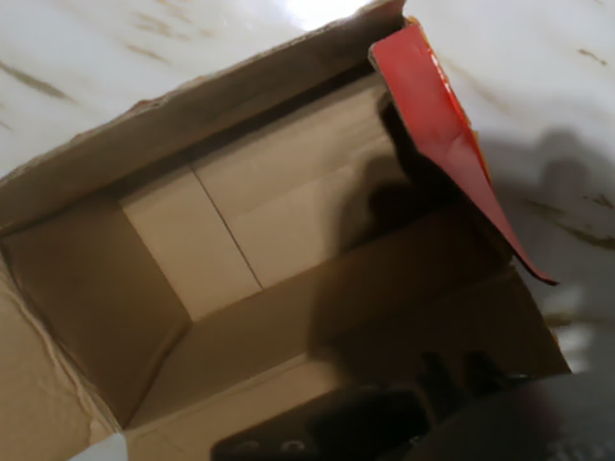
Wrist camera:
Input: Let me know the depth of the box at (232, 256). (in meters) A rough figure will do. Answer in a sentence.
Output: The box at (232, 256) lies at roughly 0.42 meters from the camera.
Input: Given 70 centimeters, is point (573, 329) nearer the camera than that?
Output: Yes.
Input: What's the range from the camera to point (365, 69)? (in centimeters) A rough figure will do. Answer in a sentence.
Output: The camera is separated from point (365, 69) by 38 centimeters.
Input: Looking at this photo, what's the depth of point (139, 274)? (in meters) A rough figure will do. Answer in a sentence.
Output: Looking through the camera, point (139, 274) is about 0.40 meters away.
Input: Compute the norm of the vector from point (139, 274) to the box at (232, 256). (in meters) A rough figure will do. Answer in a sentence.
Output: Point (139, 274) and the box at (232, 256) sit about 0.06 meters from each other.
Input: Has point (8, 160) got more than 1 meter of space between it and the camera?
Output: No.
